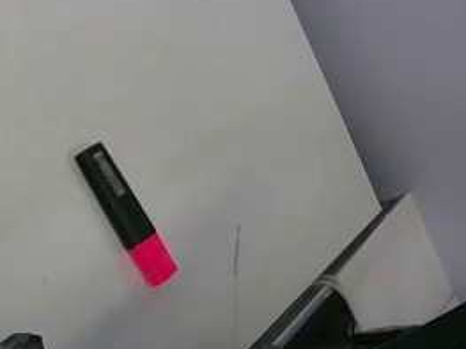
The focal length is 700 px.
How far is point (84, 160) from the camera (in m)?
0.464
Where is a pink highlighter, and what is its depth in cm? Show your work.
Pixel: (101, 172)
Endpoints: (85, 149), (166, 280)
Size in the image = sqrt((166 - 85)^2 + (280 - 149)^2) = 154 px
Real size ≈ 10.5 cm
Distance = focal length * real size / size in the image = 700 * 10.5 / 154 = 47.7 cm
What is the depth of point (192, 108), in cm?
55.4
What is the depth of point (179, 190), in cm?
53.0
